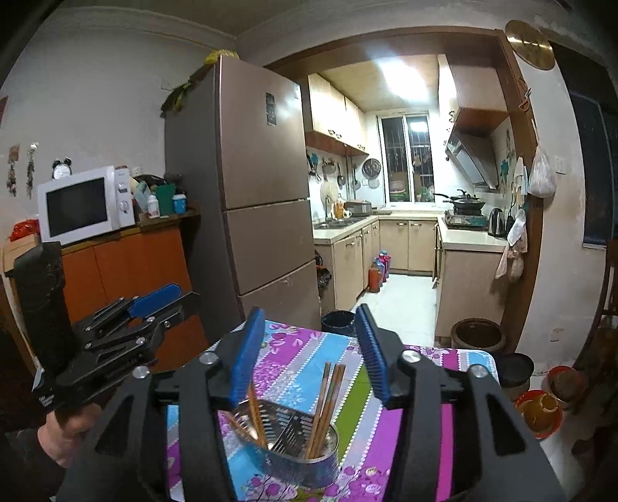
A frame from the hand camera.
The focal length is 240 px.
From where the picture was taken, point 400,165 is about 3111 millimeters away.
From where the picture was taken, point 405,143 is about 2957 millimeters away.
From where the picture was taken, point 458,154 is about 1935 millimeters away.
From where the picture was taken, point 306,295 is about 1318 millimeters away.
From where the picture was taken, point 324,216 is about 2757 millimeters away.
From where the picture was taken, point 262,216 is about 997 millimeters away.
